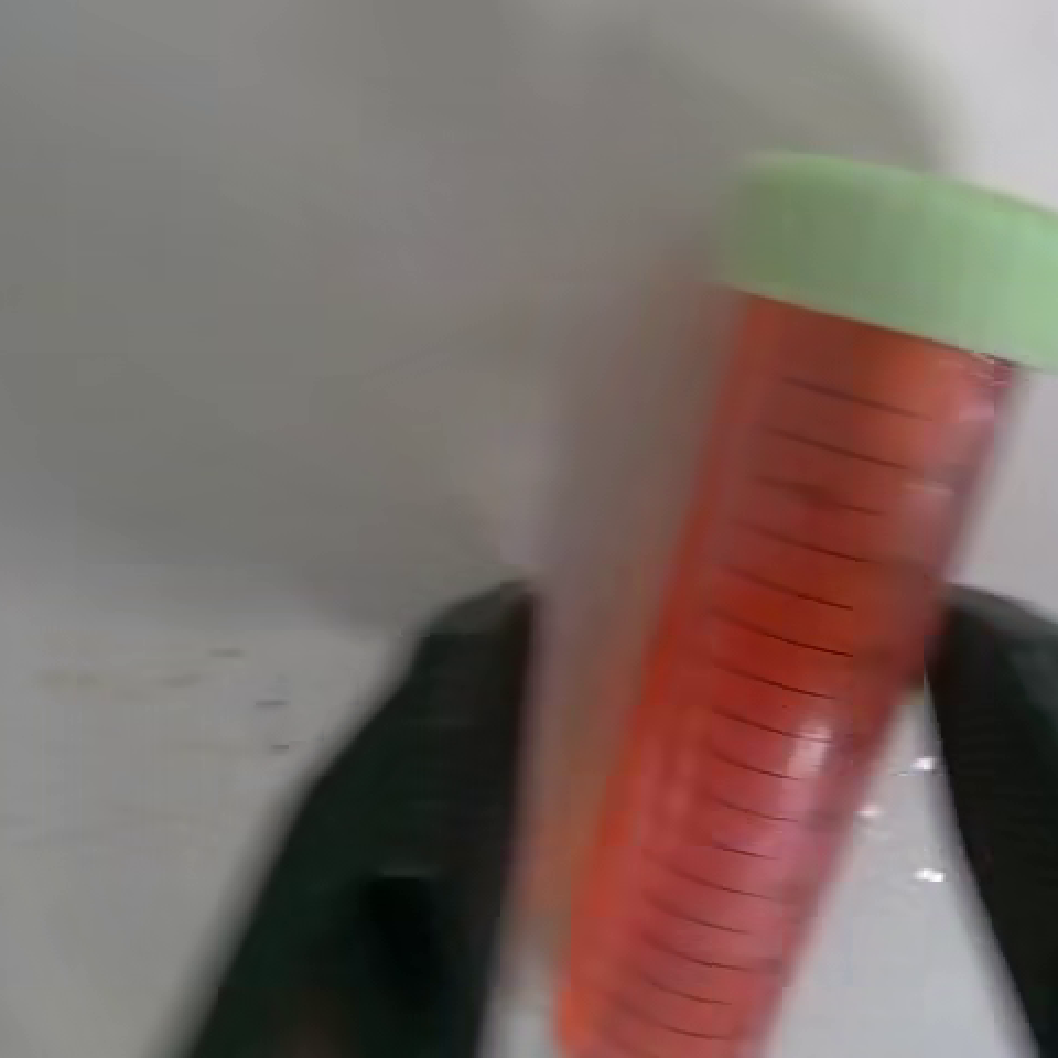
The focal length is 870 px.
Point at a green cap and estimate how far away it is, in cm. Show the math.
Location: (962, 265)
Edges: (896, 329), (936, 178)
Apparent span = sqrt((936 - 896)^2 + (329 - 178)^2) = 156 px
Physical span ≈ 1.3 cm
Distance = focal length * physical span / apparent span = 870 * 1.3 / 156 = 7.2 cm
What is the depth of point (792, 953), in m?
0.100
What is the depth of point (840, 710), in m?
0.085
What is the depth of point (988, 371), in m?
0.077
